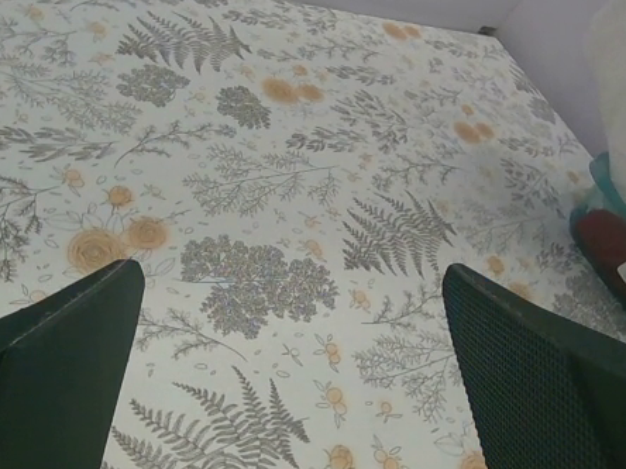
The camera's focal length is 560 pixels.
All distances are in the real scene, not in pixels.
The spot at (315, 430) is how far from the spot at (147, 21)? 17.2 inches.
The spot at (114, 28) is how far from the spot at (319, 262)? 12.3 inches.
The spot at (86, 344) is how far from the spot at (367, 68)? 25.3 inches.
Estimate the distance between the camera and the spot at (114, 28). 21.0 inches.
Say the depth of the spot at (86, 344). 4.4 inches.
